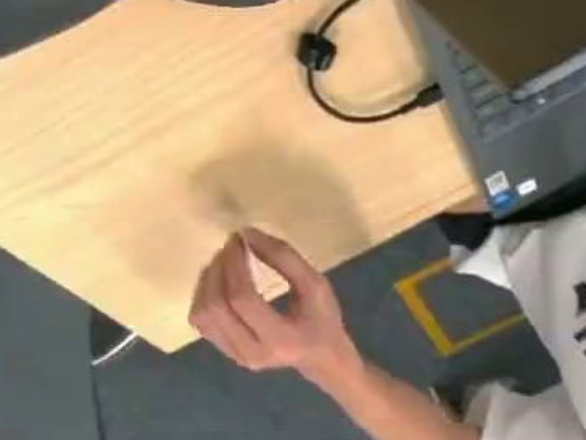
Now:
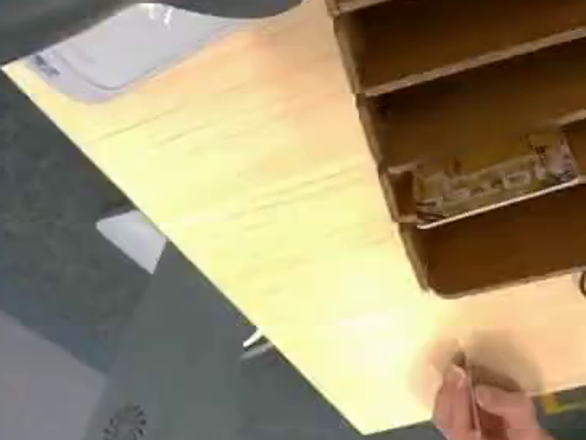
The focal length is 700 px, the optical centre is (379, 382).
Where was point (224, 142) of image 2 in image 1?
out of view
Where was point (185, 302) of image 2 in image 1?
[5, 303]
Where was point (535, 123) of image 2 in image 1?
out of view
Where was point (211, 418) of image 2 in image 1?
[57, 416]
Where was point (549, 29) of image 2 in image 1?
out of view
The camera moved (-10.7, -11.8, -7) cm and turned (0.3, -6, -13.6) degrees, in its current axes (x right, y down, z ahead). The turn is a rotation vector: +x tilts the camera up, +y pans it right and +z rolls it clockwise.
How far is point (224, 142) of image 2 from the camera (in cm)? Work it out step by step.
In image 1: out of view, so can't triangulate
Depth by eye ≈ 39.8 cm
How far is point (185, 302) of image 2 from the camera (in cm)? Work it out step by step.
In image 1: (5, 303)
Lens distortion: small
With the camera's turn undone = (5, 303) rotated by (-0.3, 6, 13.6) degrees = (121, 237)
Disparity in y = 237 − 302 = -65 px
Pixels from centre = 237 − 382 = -145 px
Depth = (focal length × move down − pixels from centre × move ahead) ÷ disparity = (700 × (-11.8) − (-145) × (-7)) ÷ (-65) = (-8260 − 1015) ÷ (-65) = -9275 ÷ (-65) = 142.7 cm
